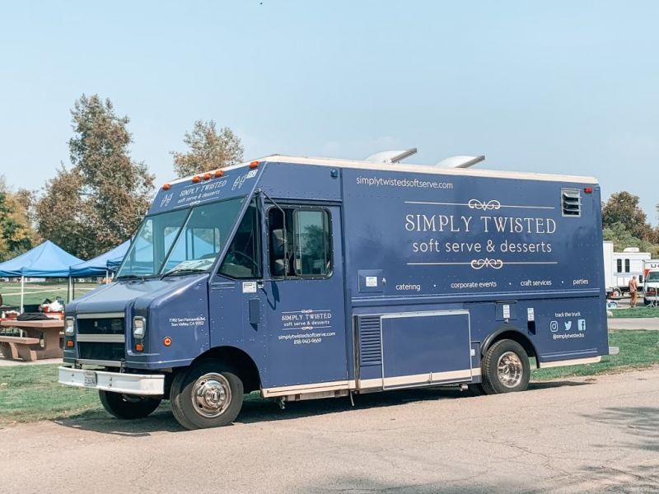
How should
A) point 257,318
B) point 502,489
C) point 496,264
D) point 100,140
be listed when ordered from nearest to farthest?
1. point 502,489
2. point 257,318
3. point 496,264
4. point 100,140

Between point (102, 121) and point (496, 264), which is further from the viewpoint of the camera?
point (102, 121)

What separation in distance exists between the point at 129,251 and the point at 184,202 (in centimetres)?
97

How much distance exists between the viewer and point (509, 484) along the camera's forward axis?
6.27m

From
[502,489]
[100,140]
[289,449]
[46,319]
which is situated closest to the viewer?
[502,489]

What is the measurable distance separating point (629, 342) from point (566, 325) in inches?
325

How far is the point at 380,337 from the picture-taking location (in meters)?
10.2

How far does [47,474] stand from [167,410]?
396 centimetres

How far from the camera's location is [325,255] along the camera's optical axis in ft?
32.6

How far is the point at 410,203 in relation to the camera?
1077 centimetres

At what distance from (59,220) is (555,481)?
132 ft

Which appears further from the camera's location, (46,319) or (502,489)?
(46,319)

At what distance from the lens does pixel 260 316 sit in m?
9.29

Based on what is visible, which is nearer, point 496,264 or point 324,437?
point 324,437

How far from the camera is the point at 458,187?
11.3 meters

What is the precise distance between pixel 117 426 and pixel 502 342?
5374 mm

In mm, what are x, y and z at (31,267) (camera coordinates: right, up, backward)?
(-8323, -587, -22781)

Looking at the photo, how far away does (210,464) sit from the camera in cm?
716

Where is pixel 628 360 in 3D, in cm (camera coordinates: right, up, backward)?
(590, -223, -1606)

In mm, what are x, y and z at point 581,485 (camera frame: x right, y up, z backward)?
(1922, -1822, -6227)

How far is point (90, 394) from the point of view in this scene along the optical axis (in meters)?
12.3

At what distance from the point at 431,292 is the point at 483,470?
14.0 ft

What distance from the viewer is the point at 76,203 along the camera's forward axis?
43.2 m
